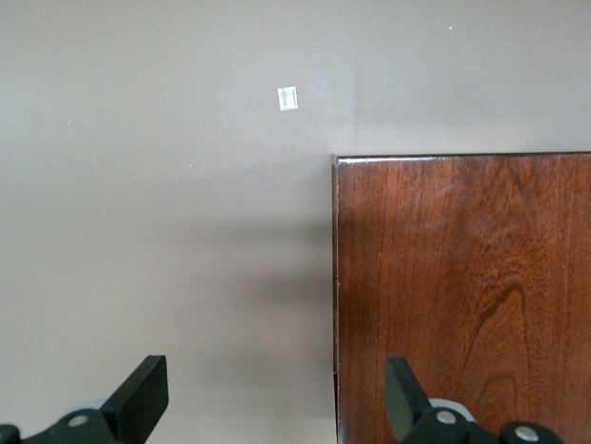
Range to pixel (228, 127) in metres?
roughly 0.514 meters
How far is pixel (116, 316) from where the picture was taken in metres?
roughly 0.580 meters
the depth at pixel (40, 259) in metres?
roughly 0.569 meters
